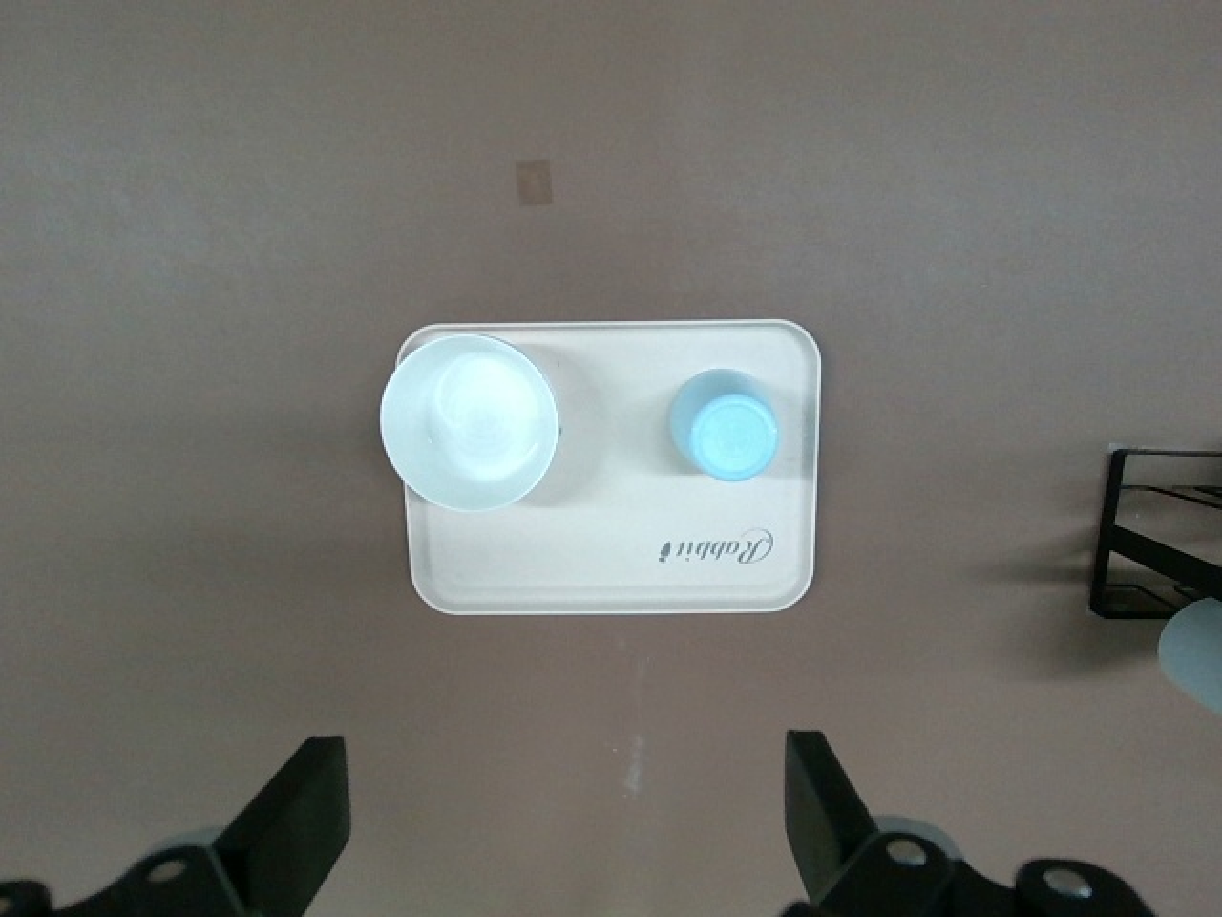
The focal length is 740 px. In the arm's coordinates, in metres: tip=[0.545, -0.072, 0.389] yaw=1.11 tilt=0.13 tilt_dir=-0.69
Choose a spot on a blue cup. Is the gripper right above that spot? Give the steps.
Blue cup: pixel (722, 421)
Going straight down, the gripper lands at: (618, 437)
Error right in the image: about 0.067 m
Error up in the image: about 0.024 m
Image right, in the arm's axes = (cos(yaw), sin(yaw)) = (cos(1.11), sin(1.11)) = (0.445, 0.896)
Image up, in the arm's axes = (-sin(yaw), cos(yaw)) = (-0.896, 0.445)
Move = error right * image right + error up * image up = 0.067 * (0.445, 0.896) + 0.024 * (-0.896, 0.445) = (0.008, 0.071) m
Target = tip + move = (0.545, -0.072) + (0.008, 0.071) = (0.553, -0.001) m
Length of the move = sqrt(0.008^2 + 0.071^2) = 0.071 m
Lined up (within 0.02 m)? 0.071 >= 0.02, so no
